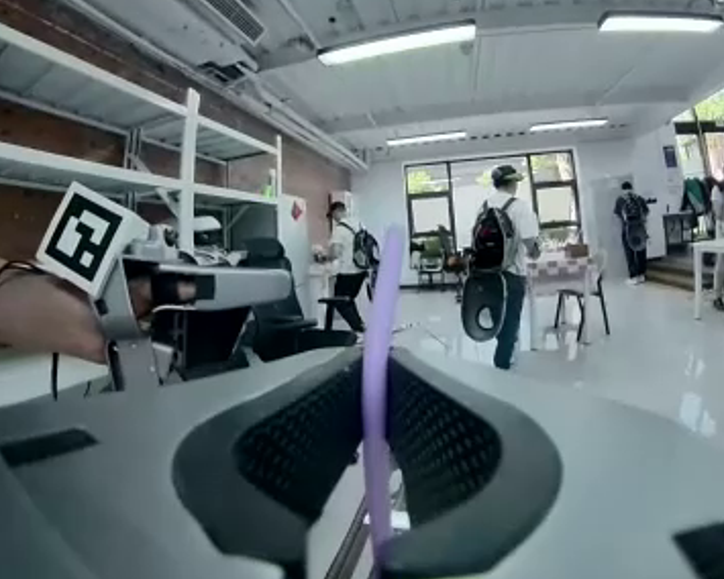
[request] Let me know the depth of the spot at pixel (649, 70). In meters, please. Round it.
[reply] 2.1 m
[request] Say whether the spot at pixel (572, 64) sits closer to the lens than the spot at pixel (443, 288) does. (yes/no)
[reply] Yes
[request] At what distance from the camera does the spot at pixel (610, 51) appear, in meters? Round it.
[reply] 1.9 m
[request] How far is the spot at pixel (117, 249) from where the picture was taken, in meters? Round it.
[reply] 0.2 m
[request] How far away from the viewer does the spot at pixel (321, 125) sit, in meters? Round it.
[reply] 4.0 m
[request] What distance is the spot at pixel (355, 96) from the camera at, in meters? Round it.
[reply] 3.3 m
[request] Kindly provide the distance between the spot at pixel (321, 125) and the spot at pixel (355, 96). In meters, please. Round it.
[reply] 0.9 m
